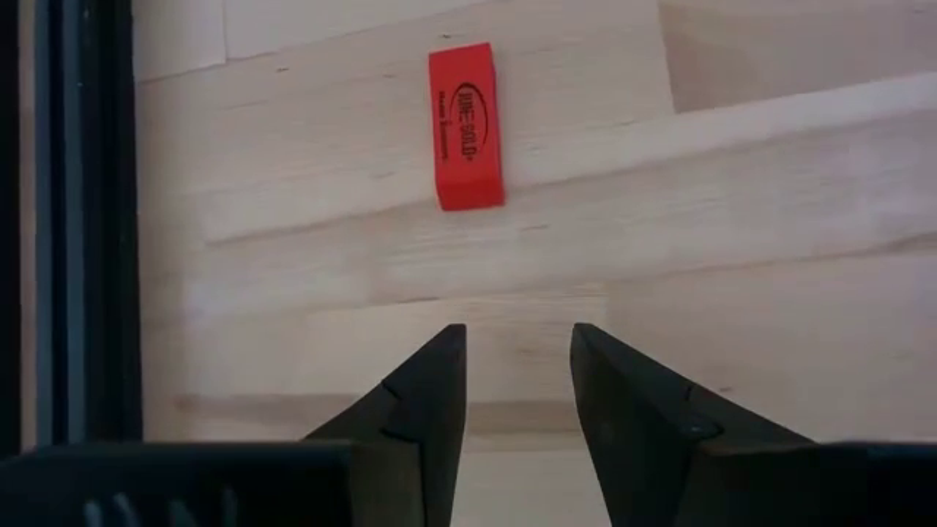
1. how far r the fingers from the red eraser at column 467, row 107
0.074m
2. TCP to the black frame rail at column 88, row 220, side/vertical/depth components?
0.140m to the left / 0.017m up / 0.058m forward
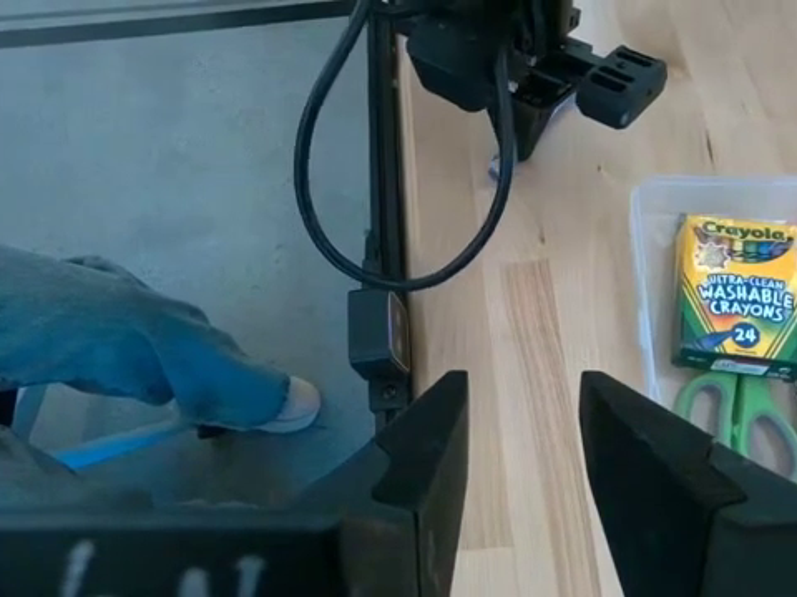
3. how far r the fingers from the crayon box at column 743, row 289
0.265m
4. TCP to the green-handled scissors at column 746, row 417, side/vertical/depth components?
0.150m to the right / 0.125m down / 0.184m forward
